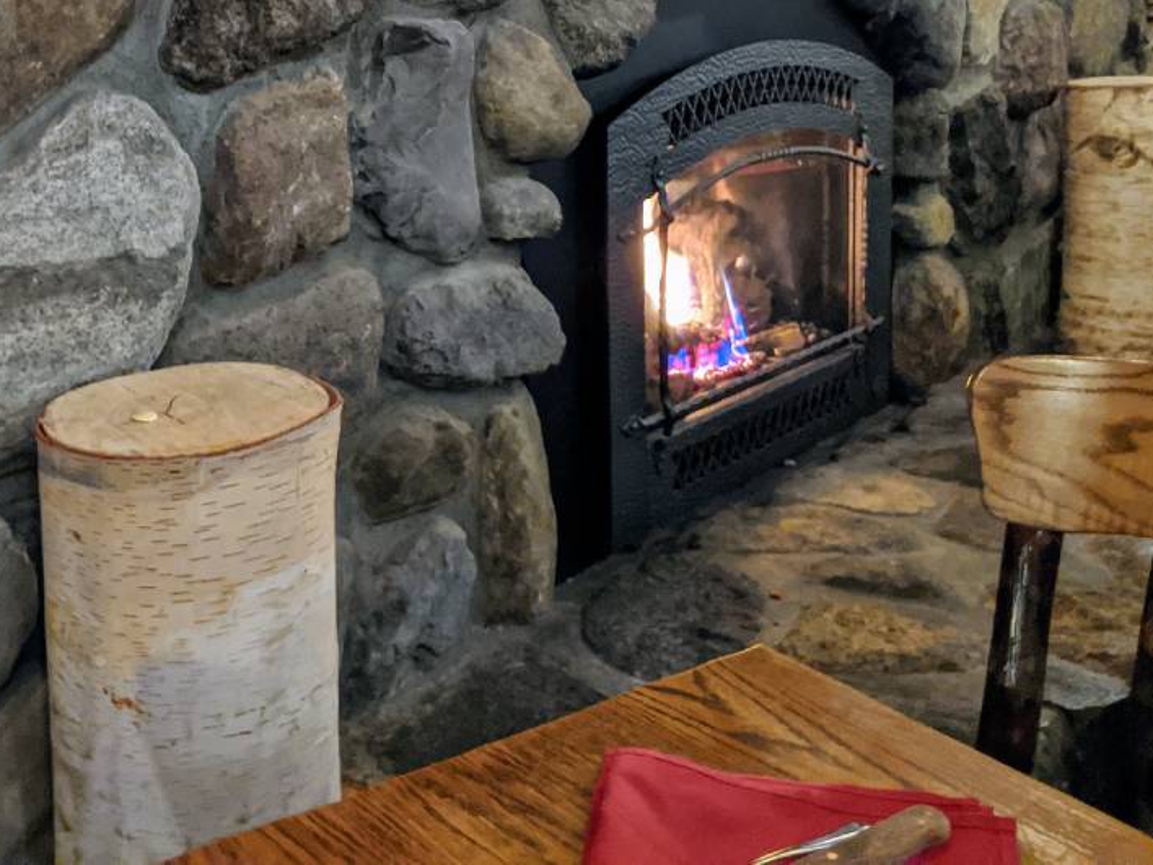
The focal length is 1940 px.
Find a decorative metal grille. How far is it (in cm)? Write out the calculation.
Position in the image: (756, 95)
Edge pixels: (663, 116), (850, 75)
Size in the image = √((850 − 663)² + (116 − 75)²) = 191 px
True size ≈ 29.5 cm
Distance from the camera = focal length × true size / size in the image = 1940 × 29.5 / 191 = 299.6 cm
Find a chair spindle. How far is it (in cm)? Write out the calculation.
Position in the image: (1018, 647)
Edge pixels: (1005, 764), (1031, 526)
Size in the image = √((1031 − 1005)² + (764 − 526)²) = 239 px
True size ≈ 21.0 cm
Distance from the camera = focal length × true size / size in the image = 1940 × 21.0 / 239 = 170.5 cm
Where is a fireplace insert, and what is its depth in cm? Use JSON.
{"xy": [715, 261], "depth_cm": 315.5}
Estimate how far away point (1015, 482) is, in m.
1.689
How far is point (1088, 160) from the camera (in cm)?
382.1
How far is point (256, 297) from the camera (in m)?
2.310
